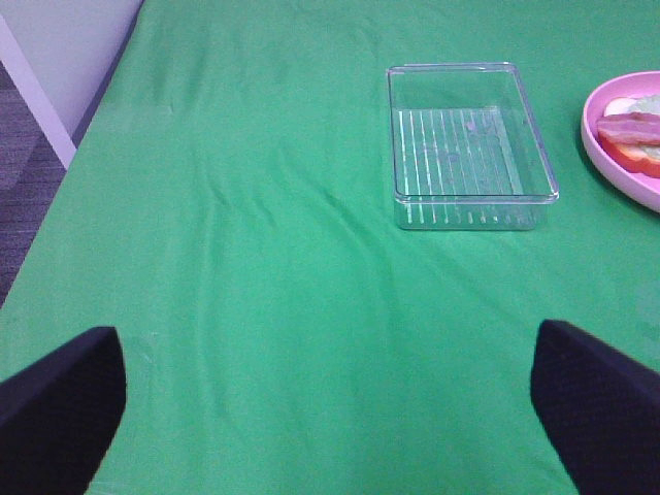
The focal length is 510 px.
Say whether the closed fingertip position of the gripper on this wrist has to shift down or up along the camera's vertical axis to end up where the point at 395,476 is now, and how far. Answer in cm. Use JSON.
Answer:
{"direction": "down", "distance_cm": 13.1}

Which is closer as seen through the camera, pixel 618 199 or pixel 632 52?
pixel 618 199

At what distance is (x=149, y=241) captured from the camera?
46.1cm

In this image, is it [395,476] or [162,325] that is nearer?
[395,476]

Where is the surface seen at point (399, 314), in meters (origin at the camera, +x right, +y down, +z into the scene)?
(0.057, 0.071, 0.405)

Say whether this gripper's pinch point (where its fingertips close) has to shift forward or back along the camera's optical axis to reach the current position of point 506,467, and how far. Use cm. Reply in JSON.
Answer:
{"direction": "forward", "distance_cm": 21.2}

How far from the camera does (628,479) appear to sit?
3.47 inches

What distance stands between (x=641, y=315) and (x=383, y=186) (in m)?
0.238

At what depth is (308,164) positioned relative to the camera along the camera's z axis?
51.8cm

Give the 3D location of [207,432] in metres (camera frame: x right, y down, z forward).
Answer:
(-0.083, 0.143, 0.352)

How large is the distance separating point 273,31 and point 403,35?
0.172 meters

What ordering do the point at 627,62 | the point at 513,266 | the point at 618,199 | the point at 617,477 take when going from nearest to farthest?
1. the point at 617,477
2. the point at 513,266
3. the point at 618,199
4. the point at 627,62

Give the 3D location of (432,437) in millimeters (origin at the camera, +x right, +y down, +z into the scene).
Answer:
(70, 144, 345)

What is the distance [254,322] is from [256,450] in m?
0.096

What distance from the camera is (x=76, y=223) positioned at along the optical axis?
478 millimetres

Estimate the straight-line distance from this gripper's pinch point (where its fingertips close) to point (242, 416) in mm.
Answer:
266

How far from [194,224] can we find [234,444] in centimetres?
20.4

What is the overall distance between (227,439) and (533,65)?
1.744 feet

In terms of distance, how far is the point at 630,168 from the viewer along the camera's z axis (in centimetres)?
48.2

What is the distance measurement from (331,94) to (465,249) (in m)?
0.255

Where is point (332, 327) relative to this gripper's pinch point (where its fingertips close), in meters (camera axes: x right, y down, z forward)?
(0.004, 0.049, 0.279)

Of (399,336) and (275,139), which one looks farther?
(275,139)

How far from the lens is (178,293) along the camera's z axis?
16.72 inches

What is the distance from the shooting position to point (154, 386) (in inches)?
14.77

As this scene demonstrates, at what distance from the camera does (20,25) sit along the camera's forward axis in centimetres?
50.1

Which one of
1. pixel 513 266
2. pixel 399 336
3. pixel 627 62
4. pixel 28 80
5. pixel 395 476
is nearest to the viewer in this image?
pixel 395 476

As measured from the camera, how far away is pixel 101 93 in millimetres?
620
